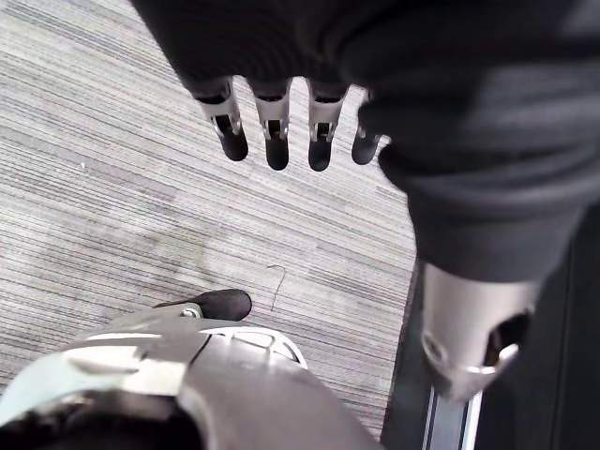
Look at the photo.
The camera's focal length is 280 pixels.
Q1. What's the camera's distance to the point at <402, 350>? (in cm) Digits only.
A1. 65.1

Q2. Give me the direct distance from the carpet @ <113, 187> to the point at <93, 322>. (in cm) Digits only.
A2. 24.5

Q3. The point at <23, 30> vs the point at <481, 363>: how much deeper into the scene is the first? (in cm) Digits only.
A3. 44.4

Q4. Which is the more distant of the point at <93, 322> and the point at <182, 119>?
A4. point at <182, 119>

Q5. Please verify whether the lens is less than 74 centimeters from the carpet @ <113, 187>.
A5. Yep

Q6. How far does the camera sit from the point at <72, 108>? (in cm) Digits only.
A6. 53.2

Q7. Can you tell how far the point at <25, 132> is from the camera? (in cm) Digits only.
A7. 50.5

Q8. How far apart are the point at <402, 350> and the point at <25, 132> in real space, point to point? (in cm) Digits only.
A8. 86.3

